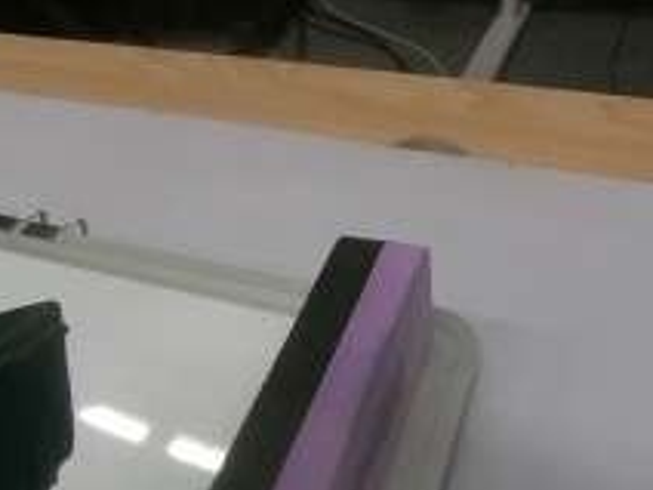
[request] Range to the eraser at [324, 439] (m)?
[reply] Looks like 0.159 meters.
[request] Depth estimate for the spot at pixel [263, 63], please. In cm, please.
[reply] It's about 45.8 centimeters away.
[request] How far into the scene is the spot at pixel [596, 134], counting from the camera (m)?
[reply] Close to 0.360 meters.
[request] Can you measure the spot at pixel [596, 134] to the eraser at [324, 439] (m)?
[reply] Approximately 0.268 meters.
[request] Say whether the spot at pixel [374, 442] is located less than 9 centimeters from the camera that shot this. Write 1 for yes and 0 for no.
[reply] 0
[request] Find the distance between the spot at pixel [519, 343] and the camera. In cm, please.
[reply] Estimated at 24.4 centimeters.
